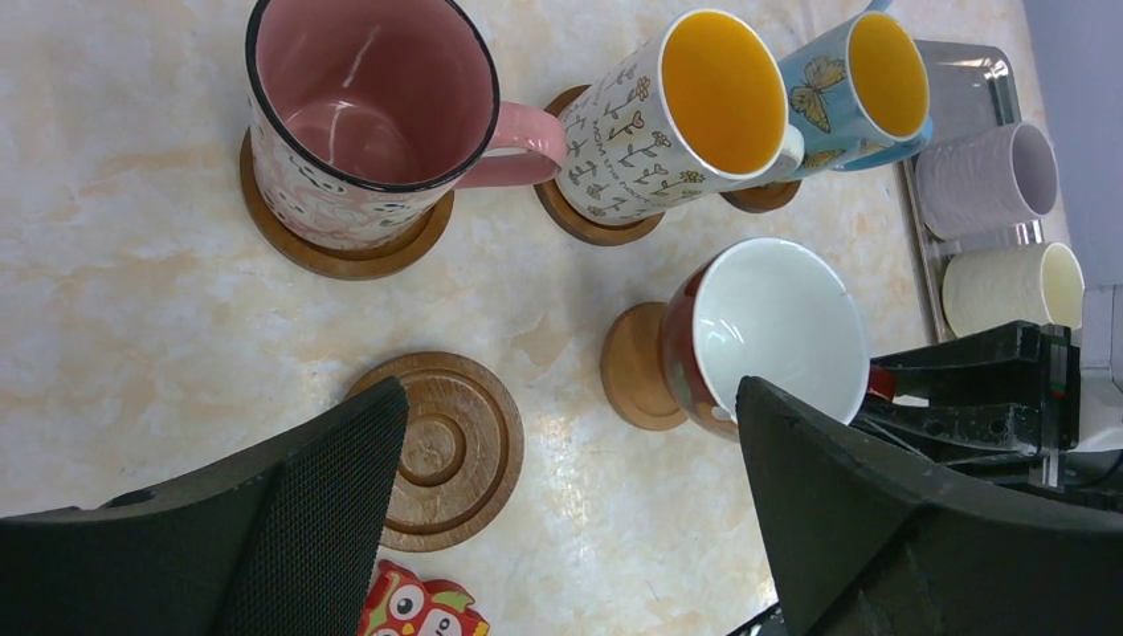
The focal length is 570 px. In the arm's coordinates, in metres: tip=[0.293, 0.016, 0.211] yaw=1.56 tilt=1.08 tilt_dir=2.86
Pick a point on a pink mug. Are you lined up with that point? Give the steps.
Pink mug: pixel (384, 115)
Going straight down, the gripper lands at: (415, 397)
Gap right in the picture ≈ -0.030 m
Gap up in the picture ≈ 0.149 m
Picture right, in the arm's axes = (cos(yaw), sin(yaw)) = (cos(1.56), sin(1.56)) = (0.011, 1.000)
Picture up, in the arm's axes = (-sin(yaw), cos(yaw)) = (-1.000, 0.011)
Move = gap right × picture right + gap up × picture up = -0.030 × (0.011, 1.000) + 0.149 × (-1.000, 0.011) = (-0.149, -0.028) m
Target = tip + move = (0.293, 0.016) + (-0.149, -0.028) = (0.144, -0.012) m
Length of the move = √((-0.149)² + (-0.028)²) = 0.152 m
Lined up (within 0.02 m)? 0.152 ≥ 0.02, so no
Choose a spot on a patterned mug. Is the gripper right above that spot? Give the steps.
Patterned mug: pixel (661, 105)
Going straight down, the gripper lands at: (415, 397)
Gap right in the picture ≈ 0.080 m
Gap up in the picture ≈ 0.133 m
Picture right, in the arm's axes = (cos(yaw), sin(yaw)) = (cos(1.56), sin(1.56)) = (0.011, 1.000)
Picture up, in the arm's axes = (-sin(yaw), cos(yaw)) = (-1.000, 0.011)
Move = gap right × picture right + gap up × picture up = 0.080 × (0.011, 1.000) + 0.133 × (-1.000, 0.011) = (-0.132, 0.081) m
Target = tip + move = (0.293, 0.016) + (-0.132, 0.081) = (0.161, 0.097) m
Length of the move = √((-0.132)² + 0.081²) = 0.155 m
Lined up (within 0.02 m)? 0.155 ≥ 0.02, so no
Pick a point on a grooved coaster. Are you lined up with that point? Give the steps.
Grooved coaster: pixel (461, 449)
Going straight down, the gripper lands at: (415, 397)
Gap right in the picture ≈ 0.026 m
Gap up in the picture ≈ -0.030 m
Picture right, in the arm's axes = (cos(yaw), sin(yaw)) = (cos(1.56), sin(1.56)) = (0.011, 1.000)
Picture up, in the arm's axes = (-sin(yaw), cos(yaw)) = (-1.000, 0.011)
Move = gap right × picture right + gap up × picture up = 0.026 × (0.011, 1.000) + (-0.030) × (-1.000, 0.011) = (0.030, 0.026) m
Target = tip + move = (0.293, 0.016) + (0.030, 0.026) = (0.323, 0.042) m
Length of the move = √(0.030² + 0.026²) = 0.040 m
Lined up (within 0.02 m)? 0.040 ≥ 0.02, so no
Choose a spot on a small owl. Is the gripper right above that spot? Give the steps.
Small owl: pixel (411, 608)
Going straight down, the gripper lands at: (415, 397)
Gap right in the picture ≈ 0.000 m
Gap up in the picture ≈ -0.110 m
Picture right, in the arm's axes = (cos(yaw), sin(yaw)) = (cos(1.56), sin(1.56)) = (0.011, 1.000)
Picture up, in the arm's axes = (-sin(yaw), cos(yaw)) = (-1.000, 0.011)
Move = gap right × picture right + gap up × picture up = 0.000 × (0.011, 1.000) + (-0.110) × (-1.000, 0.011) = (0.110, -0.001) m
Target = tip + move = (0.293, 0.016) + (0.110, -0.001) = (0.403, 0.015) m
Length of the move = √(0.110² + (-0.001)²) = 0.110 m
Lined up (within 0.02 m)? 0.110 ≥ 0.02, so no
